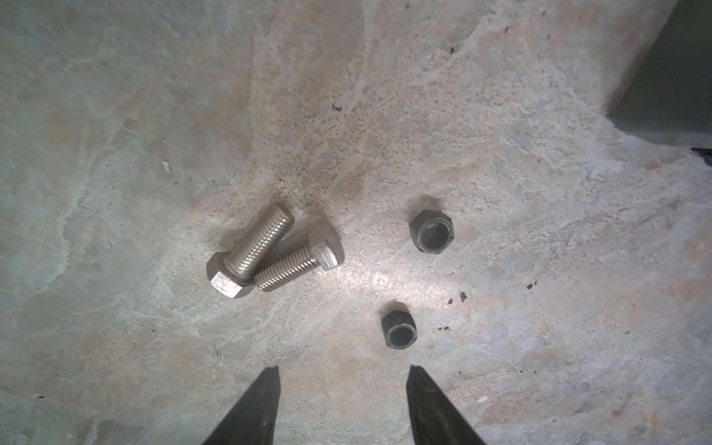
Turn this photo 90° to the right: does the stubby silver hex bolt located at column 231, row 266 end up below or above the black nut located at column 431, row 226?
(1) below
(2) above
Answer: 2
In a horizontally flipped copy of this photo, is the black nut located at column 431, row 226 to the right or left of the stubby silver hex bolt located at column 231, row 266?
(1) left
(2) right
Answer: 1
